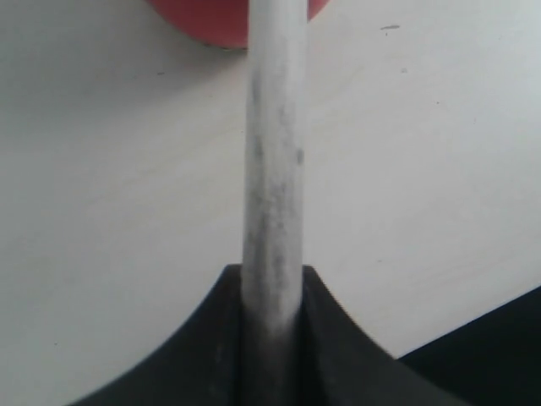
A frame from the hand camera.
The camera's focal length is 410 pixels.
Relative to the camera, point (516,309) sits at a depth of 12.0 in.
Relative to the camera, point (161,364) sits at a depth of 2.7 in.
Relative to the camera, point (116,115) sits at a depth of 11.0 in.
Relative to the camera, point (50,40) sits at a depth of 10.9 in.
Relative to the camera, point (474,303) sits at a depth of 11.8 in.
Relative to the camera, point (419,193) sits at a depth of 11.7 in.
